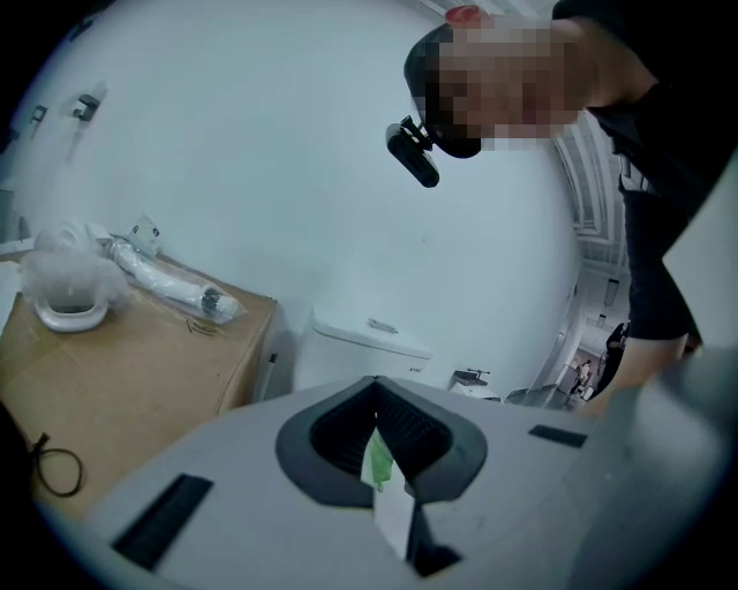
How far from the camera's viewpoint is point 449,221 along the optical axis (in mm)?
641

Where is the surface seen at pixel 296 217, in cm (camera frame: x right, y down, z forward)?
(-21.6, -22.6, 46.4)

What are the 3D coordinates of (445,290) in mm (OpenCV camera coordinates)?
(323, -13, 715)

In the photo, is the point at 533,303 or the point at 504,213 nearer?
the point at 504,213

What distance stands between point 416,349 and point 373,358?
0.128 meters

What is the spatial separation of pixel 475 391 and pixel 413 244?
0.862 meters

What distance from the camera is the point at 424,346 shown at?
49.6 cm

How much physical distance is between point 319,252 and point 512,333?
4.558ft

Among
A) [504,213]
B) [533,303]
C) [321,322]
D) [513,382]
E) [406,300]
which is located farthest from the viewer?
[513,382]

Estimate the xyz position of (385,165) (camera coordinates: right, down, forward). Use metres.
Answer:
(0.051, -0.436, 0.508)

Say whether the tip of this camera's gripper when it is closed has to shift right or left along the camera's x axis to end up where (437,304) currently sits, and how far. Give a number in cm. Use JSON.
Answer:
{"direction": "right", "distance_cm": 27.8}

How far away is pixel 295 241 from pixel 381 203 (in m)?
0.299

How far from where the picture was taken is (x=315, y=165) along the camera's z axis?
441 millimetres

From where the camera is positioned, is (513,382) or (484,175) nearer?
(484,175)

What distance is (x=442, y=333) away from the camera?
0.770 m

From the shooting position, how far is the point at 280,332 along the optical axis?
52.5cm

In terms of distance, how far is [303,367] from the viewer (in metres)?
0.359

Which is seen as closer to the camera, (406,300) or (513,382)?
(406,300)

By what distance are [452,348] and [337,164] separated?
93.8 centimetres

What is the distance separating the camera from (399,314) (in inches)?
25.98

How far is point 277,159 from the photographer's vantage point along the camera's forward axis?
1.307 feet

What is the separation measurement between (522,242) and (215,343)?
1.441 metres

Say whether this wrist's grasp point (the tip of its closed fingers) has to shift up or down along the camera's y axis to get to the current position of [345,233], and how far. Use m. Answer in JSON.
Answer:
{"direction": "up", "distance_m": 0.243}

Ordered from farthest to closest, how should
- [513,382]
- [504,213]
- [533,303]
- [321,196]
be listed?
[513,382] > [533,303] > [504,213] > [321,196]

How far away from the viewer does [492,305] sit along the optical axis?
0.874m

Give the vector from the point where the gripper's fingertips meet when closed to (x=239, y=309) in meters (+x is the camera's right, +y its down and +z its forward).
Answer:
(-0.290, -0.020, 0.212)

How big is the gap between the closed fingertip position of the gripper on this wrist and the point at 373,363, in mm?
331
